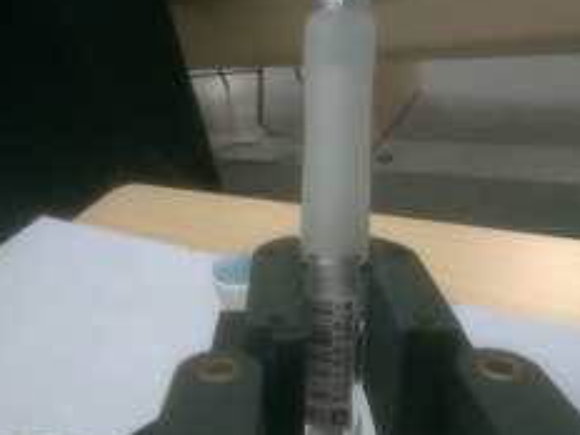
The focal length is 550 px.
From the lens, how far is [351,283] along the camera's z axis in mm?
89

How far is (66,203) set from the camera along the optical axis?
979 millimetres

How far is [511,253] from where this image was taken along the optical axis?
0.356 metres

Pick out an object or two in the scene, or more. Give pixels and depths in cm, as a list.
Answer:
- frosted pen [336, 133]: 8.9 cm
- pale blue cap [231, 276]: 13.1 cm

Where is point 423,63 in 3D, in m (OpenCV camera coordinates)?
(0.588, -0.673, 2.433)

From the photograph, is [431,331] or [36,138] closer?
[431,331]

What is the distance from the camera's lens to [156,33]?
116.8cm

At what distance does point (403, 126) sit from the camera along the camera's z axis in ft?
6.566

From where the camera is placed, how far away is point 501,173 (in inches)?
63.78

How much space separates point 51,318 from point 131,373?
0.100 metres

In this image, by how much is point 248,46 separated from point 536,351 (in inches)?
64.15

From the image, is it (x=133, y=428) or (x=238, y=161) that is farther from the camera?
(x=238, y=161)

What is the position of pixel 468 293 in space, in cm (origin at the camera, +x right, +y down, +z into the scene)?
(11.0, 4.7, 33.3)

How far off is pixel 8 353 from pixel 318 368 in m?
0.338

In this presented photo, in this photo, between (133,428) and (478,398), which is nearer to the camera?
(478,398)

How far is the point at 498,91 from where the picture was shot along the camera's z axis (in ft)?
6.795

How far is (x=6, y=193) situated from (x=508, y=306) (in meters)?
0.816

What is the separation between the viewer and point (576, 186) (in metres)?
1.486
